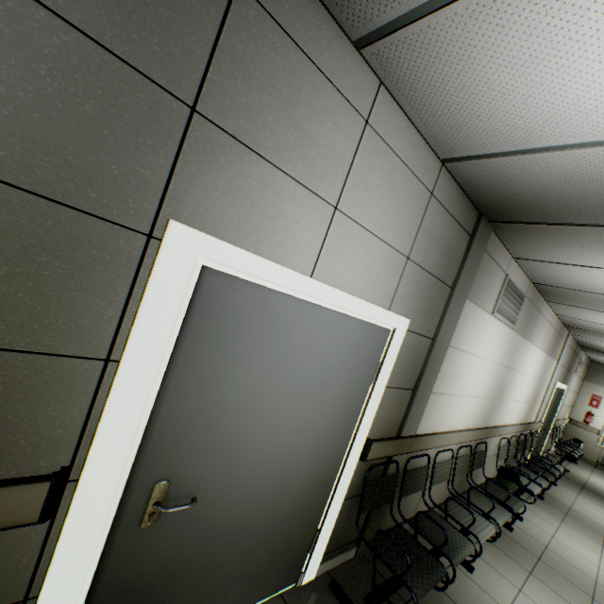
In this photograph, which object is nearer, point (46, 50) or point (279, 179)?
point (46, 50)

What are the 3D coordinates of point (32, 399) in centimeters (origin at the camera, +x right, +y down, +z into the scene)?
(-91, 33, 102)

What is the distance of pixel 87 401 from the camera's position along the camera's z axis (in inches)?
44.1

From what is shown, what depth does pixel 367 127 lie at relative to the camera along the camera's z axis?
5.38 ft

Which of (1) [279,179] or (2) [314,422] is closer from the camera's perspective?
(1) [279,179]

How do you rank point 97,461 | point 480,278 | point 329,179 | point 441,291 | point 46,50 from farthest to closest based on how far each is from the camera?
point 480,278 → point 441,291 → point 329,179 → point 97,461 → point 46,50

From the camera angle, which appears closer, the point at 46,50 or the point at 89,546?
the point at 46,50

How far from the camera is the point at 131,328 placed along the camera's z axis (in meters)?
1.14

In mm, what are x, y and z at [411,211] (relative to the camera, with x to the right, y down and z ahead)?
(744, -616, 2062)

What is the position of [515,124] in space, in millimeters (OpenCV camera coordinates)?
(1098, -914, 1552)

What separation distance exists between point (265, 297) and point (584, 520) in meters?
7.64

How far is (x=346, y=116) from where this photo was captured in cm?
154

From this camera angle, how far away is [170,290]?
3.88 feet

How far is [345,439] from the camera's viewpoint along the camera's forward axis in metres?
2.22

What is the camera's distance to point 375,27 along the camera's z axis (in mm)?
1311

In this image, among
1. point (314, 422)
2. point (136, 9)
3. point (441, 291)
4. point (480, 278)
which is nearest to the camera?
point (136, 9)

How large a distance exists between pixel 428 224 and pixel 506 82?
0.98m

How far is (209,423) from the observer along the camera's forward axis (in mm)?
1458

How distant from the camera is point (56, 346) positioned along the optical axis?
1021 millimetres

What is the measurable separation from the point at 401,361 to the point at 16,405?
7.57 ft

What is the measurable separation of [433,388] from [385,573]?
169cm

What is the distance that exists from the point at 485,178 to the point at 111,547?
9.72 ft

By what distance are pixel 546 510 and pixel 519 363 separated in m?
2.81
